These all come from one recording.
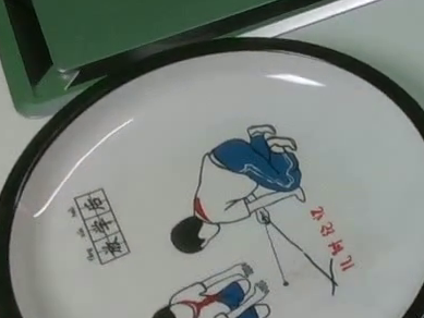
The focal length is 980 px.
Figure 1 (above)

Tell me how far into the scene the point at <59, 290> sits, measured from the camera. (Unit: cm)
~42.0 centimetres

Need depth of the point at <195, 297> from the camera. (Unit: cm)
~41.0 centimetres

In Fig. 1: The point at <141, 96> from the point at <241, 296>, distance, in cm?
~11.1 centimetres

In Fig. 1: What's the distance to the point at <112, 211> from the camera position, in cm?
~44.1 centimetres

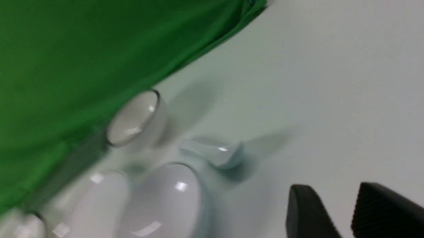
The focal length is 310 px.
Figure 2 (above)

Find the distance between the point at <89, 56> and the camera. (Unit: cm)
~63.5 centimetres

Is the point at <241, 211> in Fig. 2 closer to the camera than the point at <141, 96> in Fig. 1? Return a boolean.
true

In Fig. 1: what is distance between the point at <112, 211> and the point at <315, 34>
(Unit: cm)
~13.7 centimetres

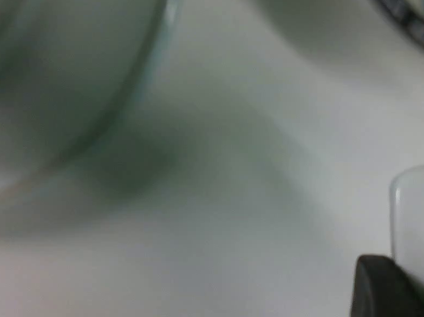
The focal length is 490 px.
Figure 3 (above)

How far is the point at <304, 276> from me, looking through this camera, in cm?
~19.9 centimetres

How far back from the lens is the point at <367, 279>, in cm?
~9.7 centimetres

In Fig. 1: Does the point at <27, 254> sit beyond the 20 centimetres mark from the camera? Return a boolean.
true

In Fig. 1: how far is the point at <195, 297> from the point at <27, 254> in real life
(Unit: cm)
~7.2 centimetres

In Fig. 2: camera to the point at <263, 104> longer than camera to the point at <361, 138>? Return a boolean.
true

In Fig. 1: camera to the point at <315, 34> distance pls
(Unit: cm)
~49.3 centimetres

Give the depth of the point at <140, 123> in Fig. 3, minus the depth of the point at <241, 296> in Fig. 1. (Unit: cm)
-22.6 centimetres

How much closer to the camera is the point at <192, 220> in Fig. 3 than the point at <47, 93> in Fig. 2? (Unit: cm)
46.8 centimetres

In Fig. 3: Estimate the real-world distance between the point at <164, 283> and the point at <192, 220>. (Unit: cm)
~2.9 centimetres

